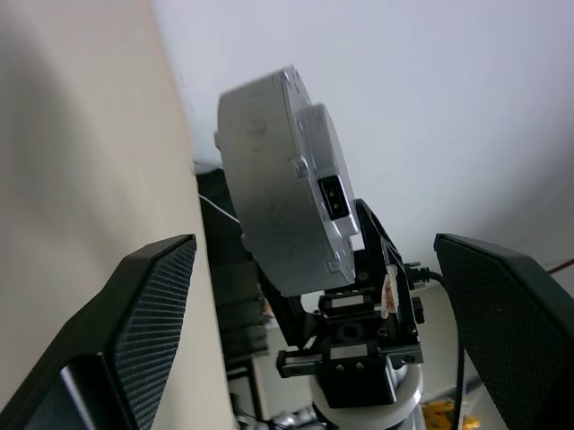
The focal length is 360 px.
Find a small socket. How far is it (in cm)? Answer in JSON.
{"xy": [326, 193], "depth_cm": 11.1}
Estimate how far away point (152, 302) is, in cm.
7.0
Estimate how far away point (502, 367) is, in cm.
7.2
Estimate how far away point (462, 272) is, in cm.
8.8
